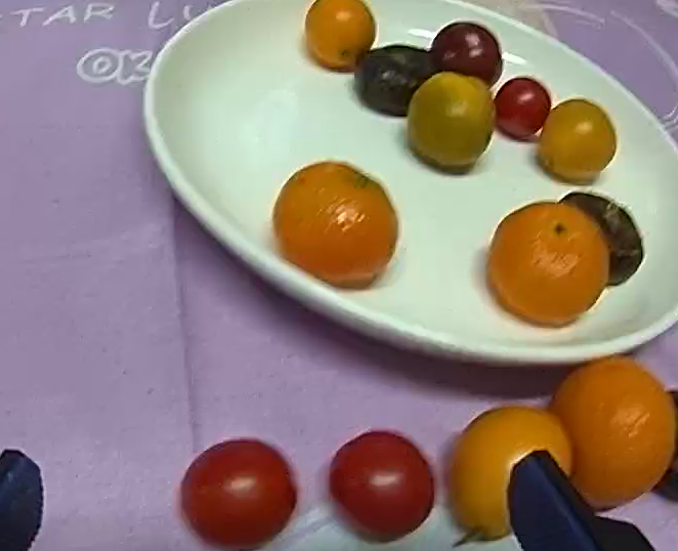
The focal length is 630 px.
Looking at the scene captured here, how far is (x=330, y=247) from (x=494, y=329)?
6.8 cm

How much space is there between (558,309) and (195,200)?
12.9 centimetres

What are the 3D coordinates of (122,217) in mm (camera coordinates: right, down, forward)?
(-82, -22, 230)

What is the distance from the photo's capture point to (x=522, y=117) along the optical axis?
0.963 ft

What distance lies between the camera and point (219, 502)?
149 millimetres

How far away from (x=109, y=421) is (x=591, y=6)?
0.45 m

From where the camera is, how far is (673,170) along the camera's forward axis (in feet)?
0.93

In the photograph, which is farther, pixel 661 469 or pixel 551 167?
pixel 551 167

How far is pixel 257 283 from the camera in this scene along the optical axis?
0.22 m

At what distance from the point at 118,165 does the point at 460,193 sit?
14.7cm

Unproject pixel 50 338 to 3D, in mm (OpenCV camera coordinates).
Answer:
(-94, 21, 191)

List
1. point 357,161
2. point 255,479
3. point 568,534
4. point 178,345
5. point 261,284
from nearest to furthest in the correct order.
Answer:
point 568,534 < point 255,479 < point 178,345 < point 261,284 < point 357,161

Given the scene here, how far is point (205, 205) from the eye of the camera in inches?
7.67

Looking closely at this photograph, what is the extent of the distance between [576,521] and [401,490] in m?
0.07

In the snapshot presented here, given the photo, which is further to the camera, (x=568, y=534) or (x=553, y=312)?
(x=553, y=312)

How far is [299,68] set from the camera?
0.31 metres

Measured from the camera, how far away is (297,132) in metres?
0.28

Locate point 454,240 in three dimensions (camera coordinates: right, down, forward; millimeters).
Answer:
(46, -14, 251)

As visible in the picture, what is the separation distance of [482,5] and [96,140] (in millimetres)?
281

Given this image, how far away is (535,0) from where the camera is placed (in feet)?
1.39

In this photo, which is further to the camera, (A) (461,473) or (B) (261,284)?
(B) (261,284)

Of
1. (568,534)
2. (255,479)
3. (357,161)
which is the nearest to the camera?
(568,534)

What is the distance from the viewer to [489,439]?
0.555 ft
